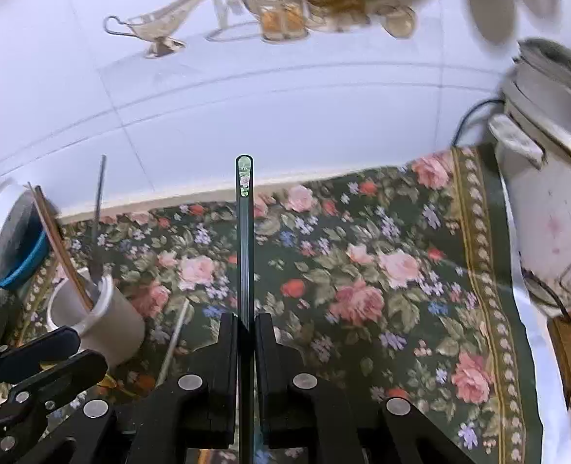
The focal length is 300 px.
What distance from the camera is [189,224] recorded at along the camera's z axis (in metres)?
0.450

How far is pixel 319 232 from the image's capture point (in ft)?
1.342

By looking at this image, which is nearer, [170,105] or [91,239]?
[170,105]

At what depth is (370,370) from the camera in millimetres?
264

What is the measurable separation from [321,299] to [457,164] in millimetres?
235

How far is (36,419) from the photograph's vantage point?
7.2 centimetres

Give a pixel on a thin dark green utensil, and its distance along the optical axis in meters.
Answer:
(243, 239), 0.129 meters

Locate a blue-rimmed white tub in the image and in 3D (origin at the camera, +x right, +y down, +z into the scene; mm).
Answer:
(5,239), at (-454, 5, 332)

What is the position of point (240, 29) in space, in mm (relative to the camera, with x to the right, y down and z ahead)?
(-43, -236, 289)

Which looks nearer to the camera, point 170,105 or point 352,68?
point 352,68

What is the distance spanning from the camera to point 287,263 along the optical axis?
0.379 metres

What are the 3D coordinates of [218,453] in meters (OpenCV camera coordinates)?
(-0.056, 0.209, 0.223)

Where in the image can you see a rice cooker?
(565, 181)

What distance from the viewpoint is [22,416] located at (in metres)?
0.065

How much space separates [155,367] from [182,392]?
0.906 feet

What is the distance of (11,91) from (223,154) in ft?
1.230

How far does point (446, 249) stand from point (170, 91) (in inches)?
15.91

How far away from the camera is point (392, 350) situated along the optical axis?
277mm

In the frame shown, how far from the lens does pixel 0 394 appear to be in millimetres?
244

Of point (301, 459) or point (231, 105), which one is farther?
point (231, 105)
